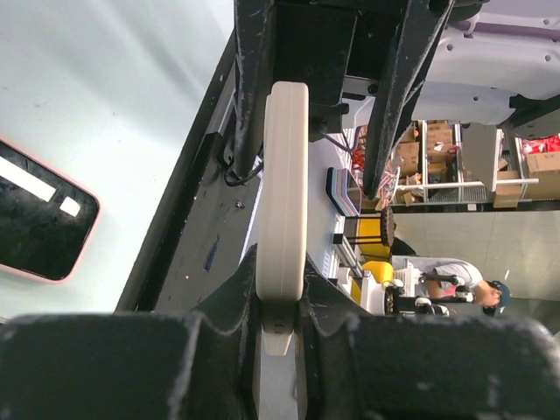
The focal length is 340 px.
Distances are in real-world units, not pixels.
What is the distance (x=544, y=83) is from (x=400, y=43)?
280 millimetres

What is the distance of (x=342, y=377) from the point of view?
0.145 ft

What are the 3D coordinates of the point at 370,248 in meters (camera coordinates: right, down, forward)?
(1.001, 0.405, 3.914)

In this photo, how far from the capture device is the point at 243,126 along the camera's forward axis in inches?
5.52

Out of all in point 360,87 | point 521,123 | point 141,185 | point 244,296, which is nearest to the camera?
point 244,296

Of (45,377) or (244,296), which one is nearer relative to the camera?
(45,377)

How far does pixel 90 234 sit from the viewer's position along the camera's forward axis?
266 millimetres

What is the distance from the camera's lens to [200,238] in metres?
0.401

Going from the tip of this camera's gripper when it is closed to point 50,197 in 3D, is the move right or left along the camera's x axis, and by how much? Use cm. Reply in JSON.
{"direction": "left", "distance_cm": 16.3}

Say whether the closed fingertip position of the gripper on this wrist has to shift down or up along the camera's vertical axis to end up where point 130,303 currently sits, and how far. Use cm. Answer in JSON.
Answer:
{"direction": "down", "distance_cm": 6.7}

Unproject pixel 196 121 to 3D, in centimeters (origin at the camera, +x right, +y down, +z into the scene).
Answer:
(-10.4, -11.0, 40.9)

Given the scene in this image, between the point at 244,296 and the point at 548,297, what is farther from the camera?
the point at 548,297

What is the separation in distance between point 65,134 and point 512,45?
0.384 m

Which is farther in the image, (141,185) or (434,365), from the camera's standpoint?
(141,185)

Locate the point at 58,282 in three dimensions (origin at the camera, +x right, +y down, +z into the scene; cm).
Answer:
(-16.3, 5.0, 24.5)

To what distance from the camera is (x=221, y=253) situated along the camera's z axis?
435mm

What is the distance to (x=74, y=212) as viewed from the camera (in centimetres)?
25.5

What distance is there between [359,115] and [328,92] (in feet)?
0.783

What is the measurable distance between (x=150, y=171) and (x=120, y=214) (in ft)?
0.186

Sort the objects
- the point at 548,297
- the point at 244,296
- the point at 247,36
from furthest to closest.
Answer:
the point at 548,297, the point at 247,36, the point at 244,296

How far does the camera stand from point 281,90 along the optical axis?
0.337ft

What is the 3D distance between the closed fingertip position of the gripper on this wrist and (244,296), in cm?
6.0

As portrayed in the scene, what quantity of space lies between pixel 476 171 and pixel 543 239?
4.035 meters

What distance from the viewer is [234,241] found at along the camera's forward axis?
18.21 inches

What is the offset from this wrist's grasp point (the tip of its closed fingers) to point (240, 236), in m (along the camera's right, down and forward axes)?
(-0.058, 0.016, 0.325)

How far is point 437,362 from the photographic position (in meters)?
0.031

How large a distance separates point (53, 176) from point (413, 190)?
14.637 feet
